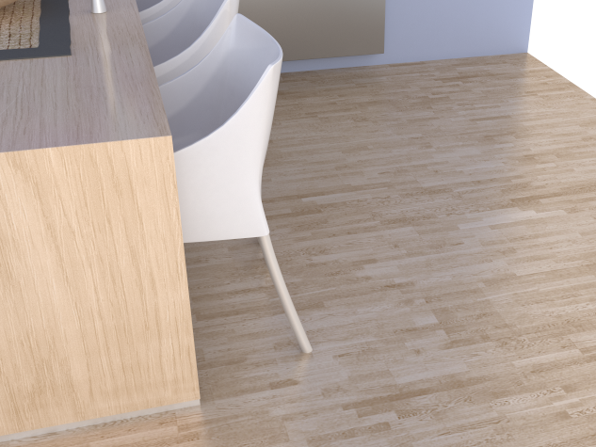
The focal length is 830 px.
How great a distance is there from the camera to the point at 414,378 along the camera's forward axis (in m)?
2.13

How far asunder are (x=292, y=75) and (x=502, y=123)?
3.66 ft

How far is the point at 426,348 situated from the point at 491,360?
177mm

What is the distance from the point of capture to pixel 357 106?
379cm

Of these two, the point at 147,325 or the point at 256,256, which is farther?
the point at 256,256

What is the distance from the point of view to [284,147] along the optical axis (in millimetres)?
3414

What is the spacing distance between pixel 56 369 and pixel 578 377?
1284 mm

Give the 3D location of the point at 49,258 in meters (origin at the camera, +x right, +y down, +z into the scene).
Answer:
(-0.52, 0.07, 1.79)

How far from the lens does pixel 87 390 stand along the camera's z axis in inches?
77.8

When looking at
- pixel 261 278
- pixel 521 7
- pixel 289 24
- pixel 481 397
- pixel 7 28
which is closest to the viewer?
pixel 481 397

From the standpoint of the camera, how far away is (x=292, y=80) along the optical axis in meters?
4.10

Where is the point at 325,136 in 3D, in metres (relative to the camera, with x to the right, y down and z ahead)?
(0.12, -0.36, 3.50)

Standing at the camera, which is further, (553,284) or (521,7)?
(521,7)

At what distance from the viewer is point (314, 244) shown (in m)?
2.74

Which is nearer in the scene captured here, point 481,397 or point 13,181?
point 13,181

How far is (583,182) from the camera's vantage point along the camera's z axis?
3090mm

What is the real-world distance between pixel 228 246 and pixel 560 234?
1.11 m

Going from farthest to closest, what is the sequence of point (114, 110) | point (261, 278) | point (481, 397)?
point (261, 278) → point (481, 397) → point (114, 110)

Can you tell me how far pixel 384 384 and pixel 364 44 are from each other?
2404mm

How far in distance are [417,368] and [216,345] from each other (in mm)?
548

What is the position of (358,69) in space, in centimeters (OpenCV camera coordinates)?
(31, -78, 424)

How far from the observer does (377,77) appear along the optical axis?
413cm

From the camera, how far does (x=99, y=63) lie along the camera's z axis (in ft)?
6.96
